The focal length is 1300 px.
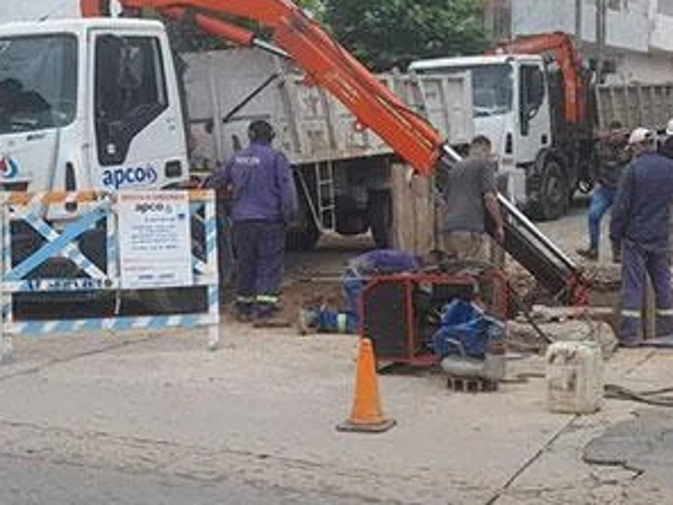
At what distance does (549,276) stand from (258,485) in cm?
564

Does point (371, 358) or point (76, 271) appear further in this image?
point (76, 271)

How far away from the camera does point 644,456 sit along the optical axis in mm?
6800

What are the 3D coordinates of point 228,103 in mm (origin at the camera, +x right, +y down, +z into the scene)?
(-1113, -1562, 13880)

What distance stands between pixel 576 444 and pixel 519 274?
18.8ft

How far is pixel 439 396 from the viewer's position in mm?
8521

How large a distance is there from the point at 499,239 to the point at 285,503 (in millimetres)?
5122

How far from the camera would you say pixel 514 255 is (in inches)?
459

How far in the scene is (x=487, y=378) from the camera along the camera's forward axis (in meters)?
8.58

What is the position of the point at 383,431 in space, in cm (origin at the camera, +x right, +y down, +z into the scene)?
(28, 104, 763)

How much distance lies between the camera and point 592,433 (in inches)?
290

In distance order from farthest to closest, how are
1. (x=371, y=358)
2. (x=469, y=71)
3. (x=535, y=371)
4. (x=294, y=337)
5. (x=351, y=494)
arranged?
(x=469, y=71)
(x=294, y=337)
(x=535, y=371)
(x=371, y=358)
(x=351, y=494)

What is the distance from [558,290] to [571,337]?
1.46 meters

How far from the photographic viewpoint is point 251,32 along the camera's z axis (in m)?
13.6

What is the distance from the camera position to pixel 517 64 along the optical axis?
19846mm

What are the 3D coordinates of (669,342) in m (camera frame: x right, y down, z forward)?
(2.58, 0.70, 9.90)

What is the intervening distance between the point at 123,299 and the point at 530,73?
9524 mm

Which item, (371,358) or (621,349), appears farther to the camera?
(621,349)

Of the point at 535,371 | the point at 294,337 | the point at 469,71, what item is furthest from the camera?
the point at 469,71

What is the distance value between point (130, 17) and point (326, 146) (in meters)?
2.58

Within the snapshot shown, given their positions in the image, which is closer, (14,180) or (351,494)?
(351,494)

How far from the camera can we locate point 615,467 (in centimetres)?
664

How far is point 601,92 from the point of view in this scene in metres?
23.0
